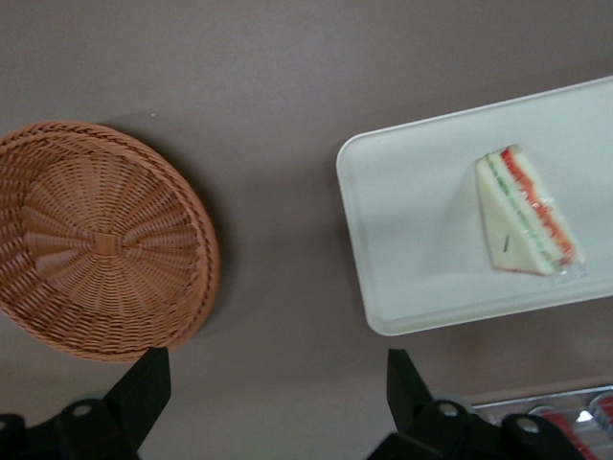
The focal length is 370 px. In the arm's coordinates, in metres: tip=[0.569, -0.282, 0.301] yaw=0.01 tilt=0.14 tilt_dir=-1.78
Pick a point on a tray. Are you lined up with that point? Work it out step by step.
Tray: at (412, 240)
Where the gripper would land: (304, 204)
Gap right in the image ≈ 0.132 m
Gap up in the image ≈ -0.045 m
Image right, in the arm's axes = (cos(yaw), sin(yaw)) = (cos(0.01), sin(0.01)) = (1.000, 0.010)
Image up, in the arm's axes = (-sin(yaw), cos(yaw)) = (-0.010, 1.000)
Move = gap right × image right + gap up × image up = 0.132 × (1.000, 0.010) + (-0.045) × (-0.010, 1.000) = (0.132, -0.044) m
Target = tip + move = (0.569, -0.282) + (0.132, -0.044) = (0.701, -0.326) m
Length of the move = √(0.132² + (-0.044)²) = 0.139 m
Lined up (within 0.02 m)? 0.139 ≥ 0.02, so no
